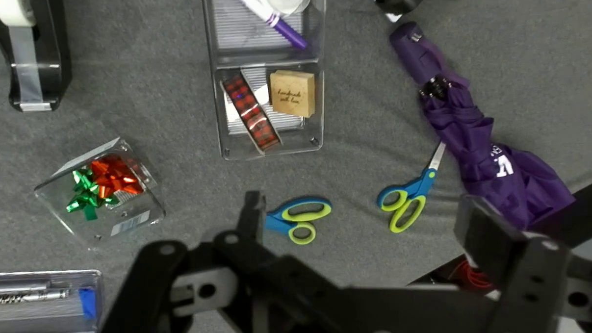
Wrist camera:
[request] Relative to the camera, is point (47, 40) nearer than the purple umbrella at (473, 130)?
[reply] yep
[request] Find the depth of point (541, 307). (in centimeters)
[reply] roughly 8.0 centimeters
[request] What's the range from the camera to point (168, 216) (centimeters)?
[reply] roughly 51.1 centimeters
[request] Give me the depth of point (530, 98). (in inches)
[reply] roughly 22.5 inches
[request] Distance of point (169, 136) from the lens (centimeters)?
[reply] roughly 46.3 centimeters
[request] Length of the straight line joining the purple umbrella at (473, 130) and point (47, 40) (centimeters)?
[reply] roughly 51.4 centimeters
